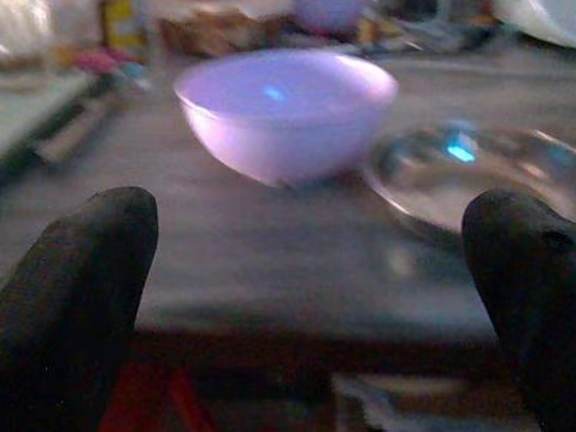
What margin of depth does point <111, 115> have over point <540, 350>?

~30.3 centimeters

What margin of depth does point <336, 89> have over point <28, 262>?

~25.2 centimeters

Less than 5 centimeters from the camera: is that where point <571, 304> is?

no

How far away from the viewer does point <77, 234> sit?

~7.2 centimeters

